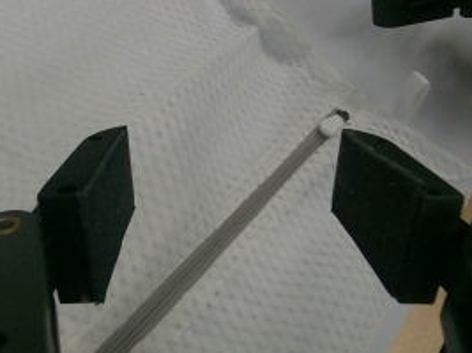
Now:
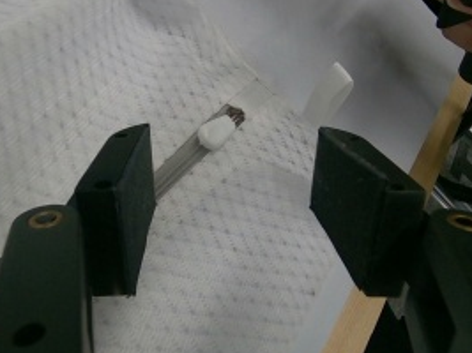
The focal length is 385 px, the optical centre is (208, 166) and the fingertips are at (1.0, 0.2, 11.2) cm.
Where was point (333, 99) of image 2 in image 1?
[415, 98]
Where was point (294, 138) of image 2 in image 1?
[387, 129]
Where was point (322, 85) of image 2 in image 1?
[405, 90]
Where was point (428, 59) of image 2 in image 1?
out of view
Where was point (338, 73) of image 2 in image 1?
[417, 78]
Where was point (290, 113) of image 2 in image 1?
[383, 113]
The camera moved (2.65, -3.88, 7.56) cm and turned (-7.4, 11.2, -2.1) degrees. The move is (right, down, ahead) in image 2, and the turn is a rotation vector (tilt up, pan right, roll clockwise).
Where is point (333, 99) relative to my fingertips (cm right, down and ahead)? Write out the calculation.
Same point in image 1: (415, 98)
Lens distortion: small
With the camera's turn undone = (415, 98) rotated by (7.4, -11.2, 2.1) degrees = (334, 59)
Shift in y = 59 - 99 = -40 px
Pixels from centre = 59 - 166 = -107 px
Depth = (focal length × move down - pixels from centre × move ahead) / shift = (385 × (-3.88) - (-107) × 7.56) / (-40) = (-1493.8 - (-808.92)) / (-40) = -684.88 / (-40) = 17.1 cm
Right of the camera = (x - centre x) × depth / focal length = (333 - 208) × 17.1 / 385 = 5.6 cm
Down from the camera = (y - centre y) × depth / focal length = (99 - 166) × 17.1 / 385 = -3.0 cm
Offset = (right, down, depth) - fingertips = (5.6, -3.0, 17.1) - (1.0, 0.2, 11.2) = (4.6, -3.2, 5.9) cm
Between the fingers? no
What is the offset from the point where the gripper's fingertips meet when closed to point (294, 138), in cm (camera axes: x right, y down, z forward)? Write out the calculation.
Same point in image 1: (387, 129)
Lens distortion: small
With the camera's turn undone = (387, 129) rotated by (7.4, -11.2, 2.1) degrees = (307, 87)
Shift in y = 87 - 138 = -51 px
Pixels from centre = 87 - 166 = -79 px
Depth = (focal length × move down - pixels from centre × move ahead) / shift = (385 × (-3.88) - (-79) × 7.56) / (-51) = (-1493.8 - (-597.24)) / (-51) = -896.56 / (-51) = 17.6 cm
Right of the camera = (x - centre x) × depth / focal length = (294 - 208) × 17.6 / 385 = 3.9 cm
Down from the camera = (y - centre y) × depth / focal length = (138 - 166) × 17.6 / 385 = -1.3 cm
Offset = (right, down, depth) - fingertips = (3.9, -1.3, 17.6) - (1.0, 0.2, 11.2) = (2.9, -1.5, 6.4) cm
Between the fingers? no
